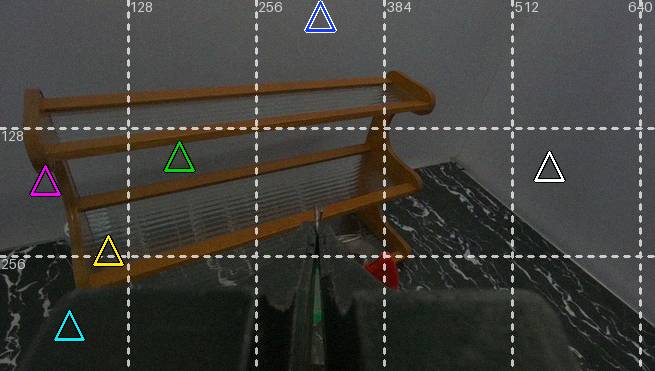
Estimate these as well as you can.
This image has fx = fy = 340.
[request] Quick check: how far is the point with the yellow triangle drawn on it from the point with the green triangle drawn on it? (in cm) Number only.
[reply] 23.7
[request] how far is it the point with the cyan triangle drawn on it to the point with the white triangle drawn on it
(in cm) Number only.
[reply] 96.0
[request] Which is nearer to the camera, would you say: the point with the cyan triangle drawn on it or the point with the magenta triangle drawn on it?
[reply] point with the cyan triangle drawn on it
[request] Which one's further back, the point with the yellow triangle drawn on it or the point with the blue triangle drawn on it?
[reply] point with the blue triangle drawn on it
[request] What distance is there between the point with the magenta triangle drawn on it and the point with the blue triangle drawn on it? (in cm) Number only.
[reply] 49.7
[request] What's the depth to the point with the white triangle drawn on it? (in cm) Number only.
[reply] 79.9
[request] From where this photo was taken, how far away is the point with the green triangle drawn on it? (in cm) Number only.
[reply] 57.8
